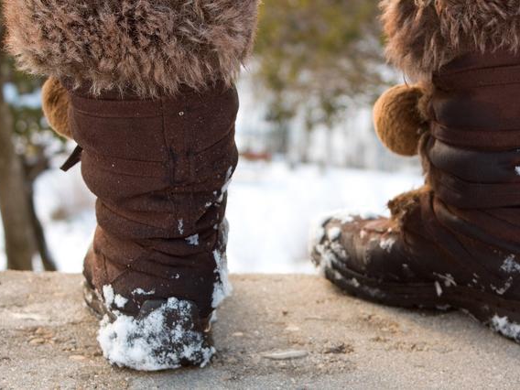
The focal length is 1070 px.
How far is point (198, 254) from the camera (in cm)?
79.2
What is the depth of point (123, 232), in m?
0.776
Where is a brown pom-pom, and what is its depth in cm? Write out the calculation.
Pixel: (400, 119)
Edges: (399, 154), (402, 84)
Apparent span = √((402 - 399)² + (154 - 84)²) = 70 px
Actual span ≈ 5.9 cm
Depth = focal length · actual span / apparent span = 1070 · 5.9 / 70 = 90.2 cm
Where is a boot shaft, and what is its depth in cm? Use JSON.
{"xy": [511, 169], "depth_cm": 81.5}
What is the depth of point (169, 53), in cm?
73.3
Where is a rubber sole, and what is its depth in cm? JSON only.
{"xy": [497, 308], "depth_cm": 84.8}
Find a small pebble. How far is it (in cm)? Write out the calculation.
Pixel: (287, 354)
Edges: (263, 355), (308, 353)
Apparent span = √((308 - 263)² + (355 - 353)²) = 45 px
Actual span ≈ 3.4 cm
Depth = focal length · actual span / apparent span = 1070 · 3.4 / 45 = 80.8 cm
